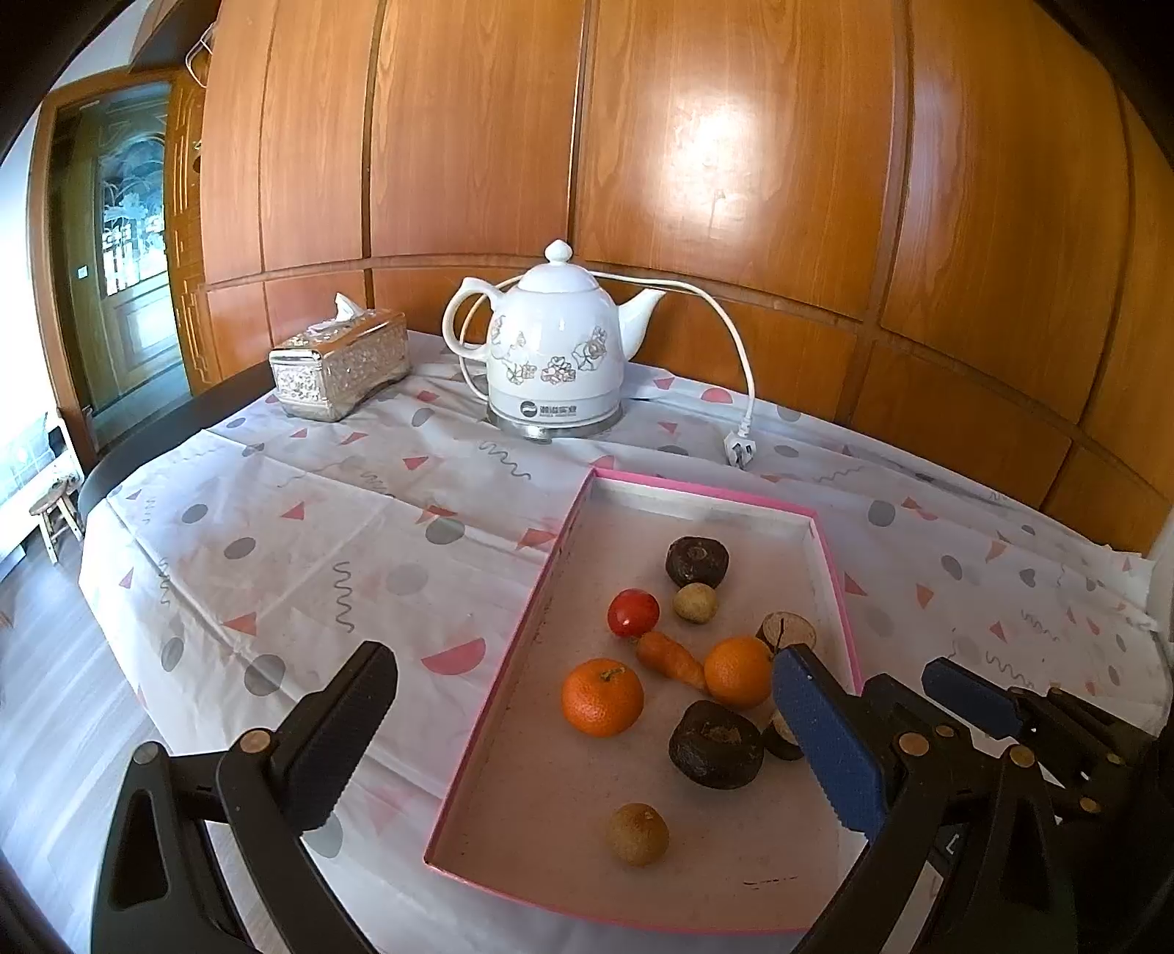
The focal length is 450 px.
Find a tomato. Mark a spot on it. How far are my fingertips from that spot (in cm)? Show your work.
Where the fingertips would meet: at (582, 628), depth ≈ 13.1 cm
Tomato: at (633, 610), depth ≈ 24.5 cm
Ahead = object depth − fingertip depth = 24.5 − 13.1 = 11.4 cm
Right of the fingertips ≈ 2.8 cm
Down from the fingertips ≈ 2.1 cm
Distance = √(ahead² + right² + down²) = √(11.4² + 2.8² + 2.1²) = 11.9 cm
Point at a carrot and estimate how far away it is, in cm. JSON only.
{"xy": [662, 654], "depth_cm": 22.8}
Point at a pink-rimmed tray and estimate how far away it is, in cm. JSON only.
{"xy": [760, 856], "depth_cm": 15.0}
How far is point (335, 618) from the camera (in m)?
0.25
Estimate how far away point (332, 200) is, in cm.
56.1
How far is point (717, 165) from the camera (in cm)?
38.4
